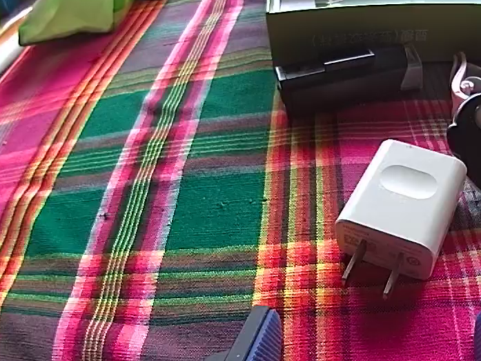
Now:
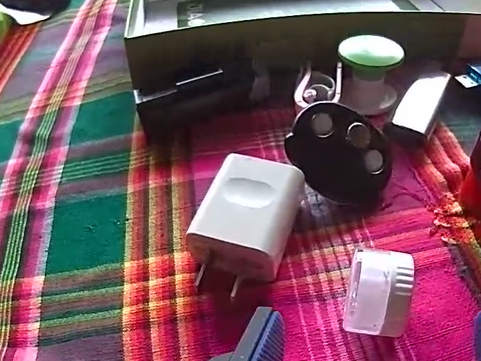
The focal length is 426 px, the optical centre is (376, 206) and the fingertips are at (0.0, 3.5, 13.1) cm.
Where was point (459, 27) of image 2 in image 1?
out of view
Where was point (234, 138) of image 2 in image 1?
[385, 125]
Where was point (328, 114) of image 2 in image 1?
out of view
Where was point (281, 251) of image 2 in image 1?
[439, 248]
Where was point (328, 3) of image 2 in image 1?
out of view
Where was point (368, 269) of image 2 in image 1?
out of view
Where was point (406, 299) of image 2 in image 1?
out of view
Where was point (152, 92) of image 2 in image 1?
[296, 70]
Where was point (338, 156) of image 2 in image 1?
out of view
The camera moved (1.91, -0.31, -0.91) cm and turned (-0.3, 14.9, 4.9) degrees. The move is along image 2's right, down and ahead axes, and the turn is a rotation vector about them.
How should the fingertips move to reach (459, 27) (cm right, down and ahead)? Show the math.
Same point in image 1: out of view, so can't triangulate
Estimated depth ≈ 25.3 cm
Right of the camera ≈ 5.3 cm
Down from the camera ≈ -11.5 cm
Offset = (right, down, depth) − fingertips = (5.3, -11.5, 25.3) − (0.0, 3.5, 13.1) = (5.3, -15.0, 12.2) cm
Would the fingertips close on that exact spot? no
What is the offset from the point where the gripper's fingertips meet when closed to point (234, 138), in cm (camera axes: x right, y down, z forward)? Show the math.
Same point in image 1: (385, 125)
Lens distortion: too large to triangulate
Estimated depth ≈ 19.2 cm
Right of the camera ≈ -6.7 cm
Down from the camera ≈ -3.2 cm
Offset = (right, down, depth) − fingertips = (-6.7, -3.2, 19.2) − (0.0, 3.5, 13.1) = (-6.7, -6.7, 6.1) cm
Would the fingertips close on that exact spot? no
